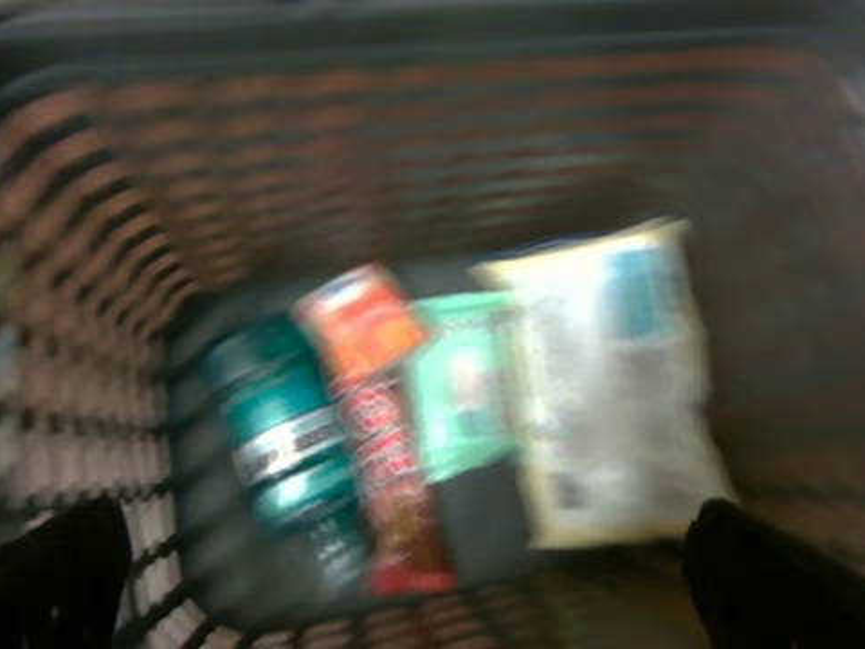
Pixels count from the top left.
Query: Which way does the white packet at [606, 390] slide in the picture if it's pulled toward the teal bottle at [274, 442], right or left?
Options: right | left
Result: left
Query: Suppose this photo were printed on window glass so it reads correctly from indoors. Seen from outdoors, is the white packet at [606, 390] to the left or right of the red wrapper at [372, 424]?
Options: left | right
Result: left
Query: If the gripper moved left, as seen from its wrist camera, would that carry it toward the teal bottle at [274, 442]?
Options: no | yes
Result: yes
